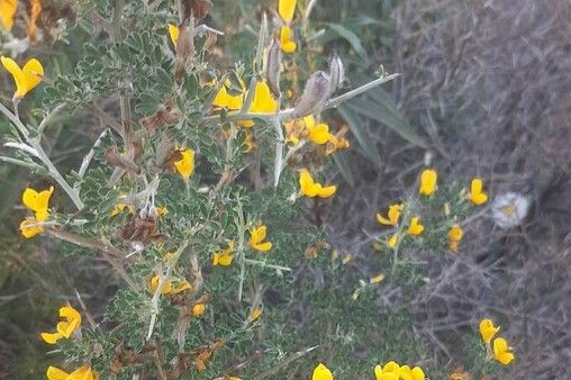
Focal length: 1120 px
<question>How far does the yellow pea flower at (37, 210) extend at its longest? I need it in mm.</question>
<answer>20 millimeters</answer>
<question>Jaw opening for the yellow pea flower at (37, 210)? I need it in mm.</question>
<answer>12 millimeters</answer>
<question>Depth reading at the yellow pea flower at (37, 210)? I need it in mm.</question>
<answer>453 millimeters</answer>
